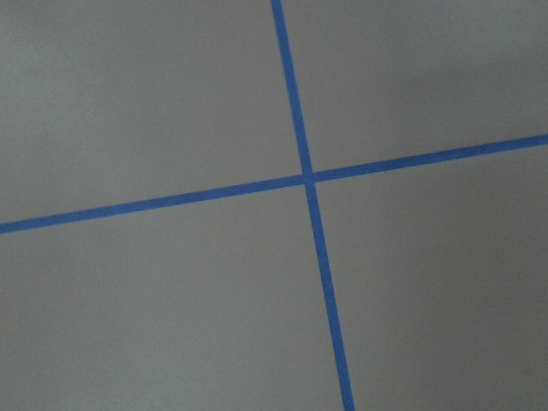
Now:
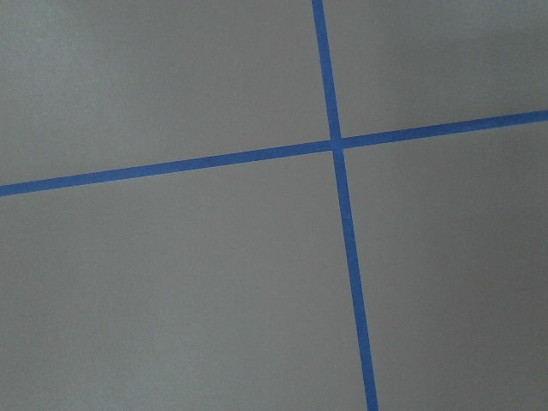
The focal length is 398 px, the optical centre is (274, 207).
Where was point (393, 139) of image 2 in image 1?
[363, 172]
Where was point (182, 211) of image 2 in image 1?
[160, 248]
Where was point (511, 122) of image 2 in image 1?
[479, 152]
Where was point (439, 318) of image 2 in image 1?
[413, 346]
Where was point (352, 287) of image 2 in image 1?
[327, 317]
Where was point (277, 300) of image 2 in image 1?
[255, 332]
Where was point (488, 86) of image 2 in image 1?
[455, 117]
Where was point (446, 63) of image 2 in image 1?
[413, 96]
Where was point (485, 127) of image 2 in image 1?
[453, 157]
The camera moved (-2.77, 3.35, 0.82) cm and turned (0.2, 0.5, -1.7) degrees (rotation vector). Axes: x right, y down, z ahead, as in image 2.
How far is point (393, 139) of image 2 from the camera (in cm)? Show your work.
Match in image 1: (363, 172)
Lens distortion: small
Without the rotation = (363, 172) rotated by (-0.2, -0.5, 1.7) degrees = (360, 176)
Disparity in y = 176 - 139 = 37 px
Pixels from centre = 176 - 207 = -31 px
Depth = (focal length * move down - pixels from centre * move ahead) / disparity = (398 * 3.35 - (-31) * 0.82) / 37 = (1333.3 - (-25.42)) / 37 = 1358.72 / 37 = 36.7 cm
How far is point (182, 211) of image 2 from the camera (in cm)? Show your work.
Match in image 1: (160, 248)
Lens distortion: small
Without the rotation = (160, 248) rotated by (-0.2, -0.5, 1.7) degrees = (155, 246)
Disparity in y = 246 - 211 = 35 px
Pixels from centre = 246 - 207 = 39 px
Depth = (focal length * move down - pixels from centre * move ahead) / disparity = (398 * 3.35 - 39 * 0.82) / 35 = (1333.3 - 31.98) / 35 = 1301.32 / 35 = 37.2 cm
